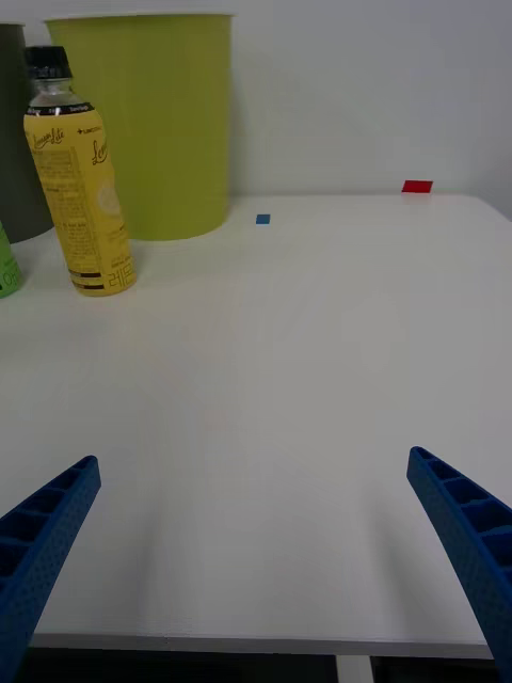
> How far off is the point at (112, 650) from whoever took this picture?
0.184 m.
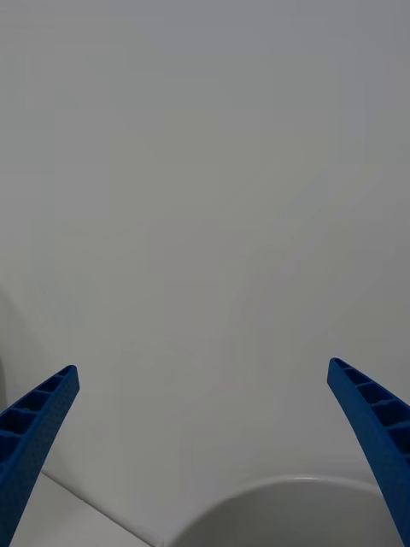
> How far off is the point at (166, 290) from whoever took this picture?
0.320 m.
